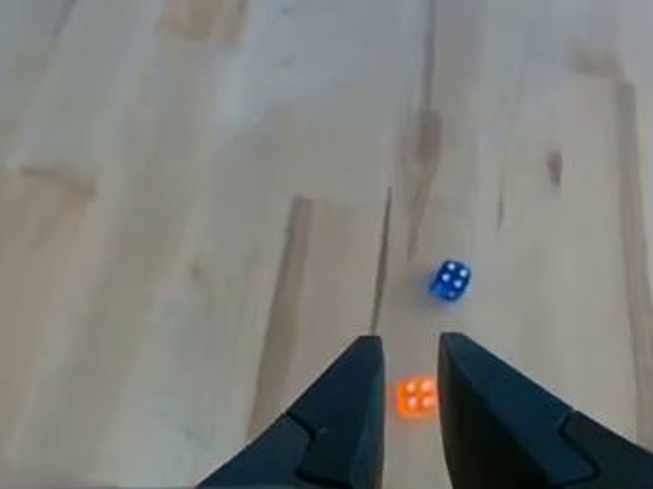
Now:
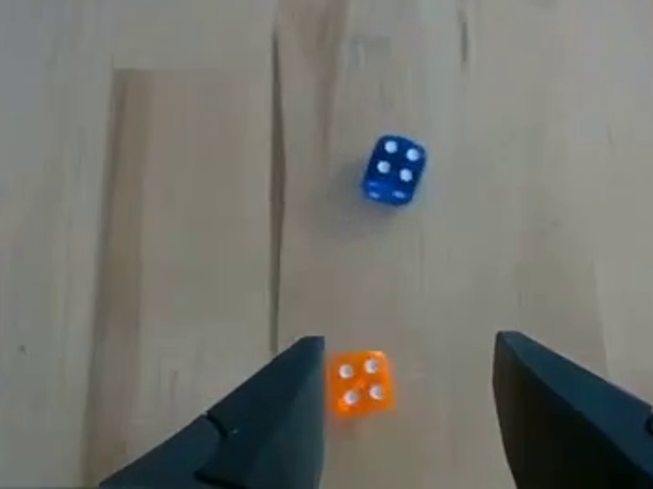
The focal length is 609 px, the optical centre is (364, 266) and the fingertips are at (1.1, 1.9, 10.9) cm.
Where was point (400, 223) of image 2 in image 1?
[449, 311]
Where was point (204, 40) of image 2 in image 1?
[347, 186]
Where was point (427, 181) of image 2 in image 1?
[469, 290]
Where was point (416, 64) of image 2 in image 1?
[471, 219]
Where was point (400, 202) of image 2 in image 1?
[451, 299]
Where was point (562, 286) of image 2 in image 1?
[542, 365]
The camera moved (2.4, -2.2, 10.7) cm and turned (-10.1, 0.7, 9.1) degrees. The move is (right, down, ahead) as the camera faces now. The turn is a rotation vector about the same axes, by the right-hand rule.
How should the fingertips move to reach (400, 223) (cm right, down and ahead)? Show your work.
Same point in image 1: (449, 311)
Lens distortion: small
With the camera's turn undone = (449, 311) rotated by (10.1, -0.7, -9.1) degrees = (439, 190)
Shift in x = 439 - 400 = 39 px
Pixels from centre = 439 - 364 = 75 px
Depth = (focal length * move right - pixels from centre * move ahead) / shift = (609 * 2.4 - 75 * 10.7) / 39 = (1461.6 - 802.5) / 39 = 659.1 / 39 = 16.9 cm
Right of the camera = (x - centre x) * depth / focal length = (400 - 364) * 16.9 / 609 = 1.0 cm
Down from the camera = (y - centre y) * depth / focal length = (223 - 266) * 16.9 / 609 = -1.2 cm
From the fingertips = (right, down, depth) - fingertips = (1.0, -1.2, 16.9) - (1.1, 1.9, 10.9) = (-0.1, -3.1, 6.0) cm
Is that point where the fingertips would close? no
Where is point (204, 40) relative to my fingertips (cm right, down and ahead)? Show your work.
Same point in image 1: (347, 186)
Lens distortion: small
With the camera's turn undone = (347, 186) rotated by (10.1, -0.7, -9.1) degrees = (317, 78)
Shift in x = 317 - 204 = 113 px
Pixels from centre = 317 - 364 = -47 px
Depth = (focal length * move right - pixels from centre * move ahead) / shift = (609 * 2.4 - (-47) * 10.7) / 113 = (1461.6 - (-502.9)) / 113 = 1964.5 / 113 = 17.4 cm
Right of the camera = (x - centre x) * depth / focal length = (204 - 364) * 17.4 / 609 = -4.6 cm
Down from the camera = (y - centre y) * depth / focal length = (40 - 266) * 17.4 / 609 = -6.5 cm
From the fingertips = (right, down, depth) - fingertips = (-4.6, -6.5, 17.4) - (1.1, 1.9, 10.9) = (-5.7, -8.4, 6.5) cm
Is that point where the fingertips would close? no
